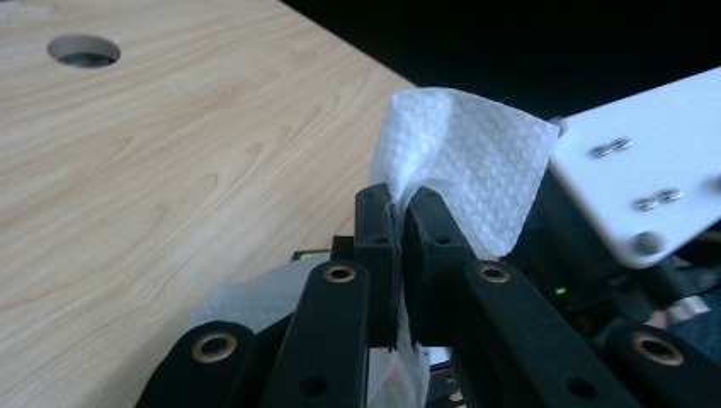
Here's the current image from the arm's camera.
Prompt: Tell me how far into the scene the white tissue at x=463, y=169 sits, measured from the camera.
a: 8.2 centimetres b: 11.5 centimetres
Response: b

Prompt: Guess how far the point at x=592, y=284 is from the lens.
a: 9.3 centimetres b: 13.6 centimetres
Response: b

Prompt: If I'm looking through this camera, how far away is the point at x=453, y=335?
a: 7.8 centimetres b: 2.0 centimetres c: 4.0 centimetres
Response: a

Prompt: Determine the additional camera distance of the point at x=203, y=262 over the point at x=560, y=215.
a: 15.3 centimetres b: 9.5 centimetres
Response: b

